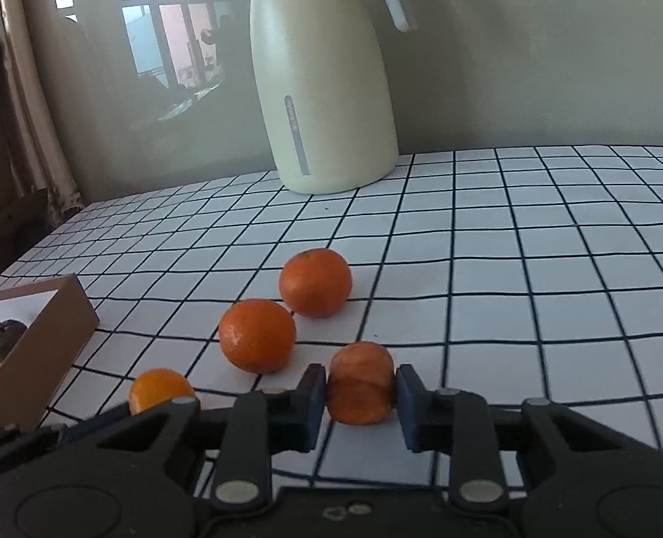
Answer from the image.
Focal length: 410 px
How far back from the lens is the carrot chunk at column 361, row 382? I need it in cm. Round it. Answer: About 13 cm.
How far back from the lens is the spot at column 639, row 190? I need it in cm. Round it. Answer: About 29 cm.
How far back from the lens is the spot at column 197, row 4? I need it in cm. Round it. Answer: About 47 cm.
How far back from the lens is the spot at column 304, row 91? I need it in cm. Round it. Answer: About 36 cm.
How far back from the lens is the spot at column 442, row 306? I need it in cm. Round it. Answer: About 23 cm.
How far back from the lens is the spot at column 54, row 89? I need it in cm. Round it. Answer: About 60 cm.
